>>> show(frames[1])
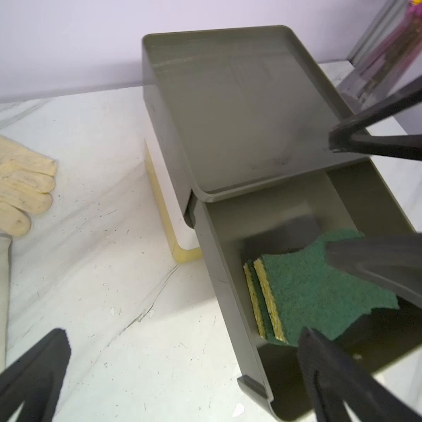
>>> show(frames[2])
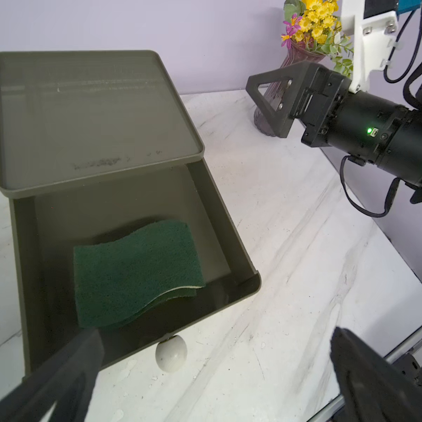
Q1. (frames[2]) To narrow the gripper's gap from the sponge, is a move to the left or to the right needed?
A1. left

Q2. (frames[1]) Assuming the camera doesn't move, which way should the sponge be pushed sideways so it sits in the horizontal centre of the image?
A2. left

